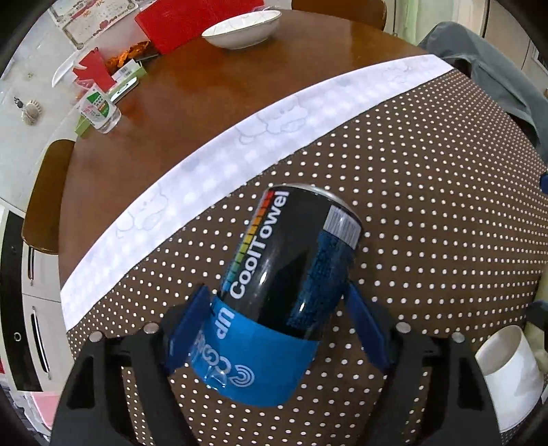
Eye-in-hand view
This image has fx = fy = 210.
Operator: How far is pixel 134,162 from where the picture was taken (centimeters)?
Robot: 23.6 cm
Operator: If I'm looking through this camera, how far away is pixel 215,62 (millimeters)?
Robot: 297 mm
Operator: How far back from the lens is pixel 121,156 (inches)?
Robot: 10.0 in
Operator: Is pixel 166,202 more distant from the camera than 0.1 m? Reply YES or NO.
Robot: YES
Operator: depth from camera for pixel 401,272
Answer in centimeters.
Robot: 13.2 cm
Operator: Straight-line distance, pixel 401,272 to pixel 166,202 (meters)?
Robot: 0.220 m
